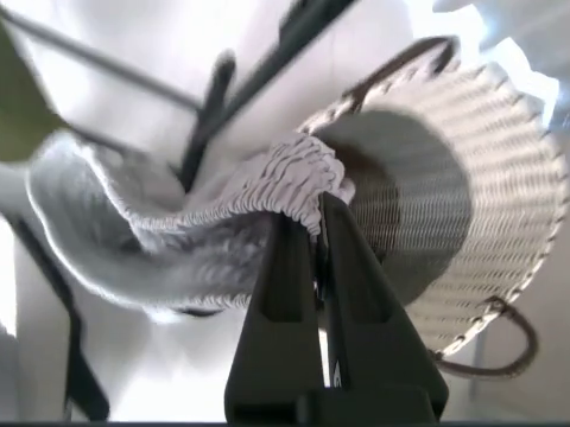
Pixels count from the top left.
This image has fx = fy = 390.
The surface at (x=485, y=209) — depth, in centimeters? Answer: 66.1 centimeters.
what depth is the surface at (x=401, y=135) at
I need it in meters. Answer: 0.659 meters.
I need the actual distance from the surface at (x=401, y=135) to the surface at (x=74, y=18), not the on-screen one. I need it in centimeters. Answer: 64.8 centimeters.
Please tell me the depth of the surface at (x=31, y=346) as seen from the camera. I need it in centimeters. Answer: 44.1 centimeters.
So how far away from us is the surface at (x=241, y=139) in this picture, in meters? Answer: 0.840 meters.
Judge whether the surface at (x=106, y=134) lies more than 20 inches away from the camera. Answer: Yes.
